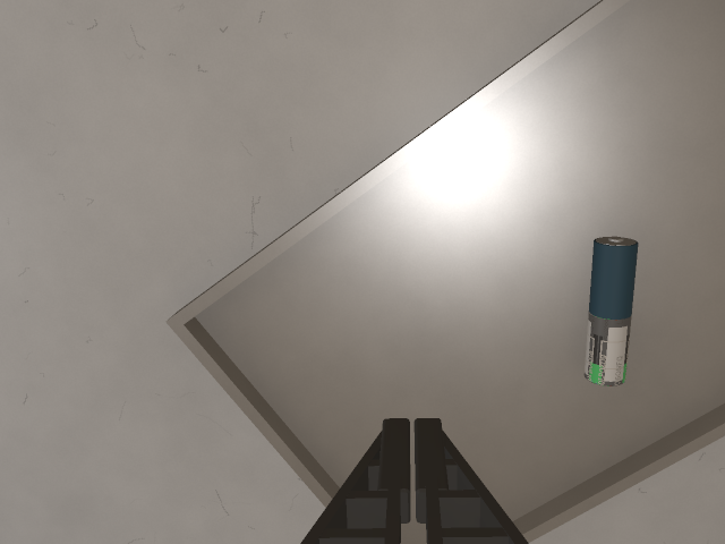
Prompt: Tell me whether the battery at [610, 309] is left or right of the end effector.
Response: Right.

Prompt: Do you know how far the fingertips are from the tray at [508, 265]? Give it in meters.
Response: 0.138 meters.

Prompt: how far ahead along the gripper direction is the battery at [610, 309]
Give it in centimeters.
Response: 11.2 centimeters.

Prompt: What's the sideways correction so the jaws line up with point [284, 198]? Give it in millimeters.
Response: 57 millimeters to the left.

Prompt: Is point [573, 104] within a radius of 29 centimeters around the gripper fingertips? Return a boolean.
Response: True

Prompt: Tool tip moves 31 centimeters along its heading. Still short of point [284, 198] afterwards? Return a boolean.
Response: False

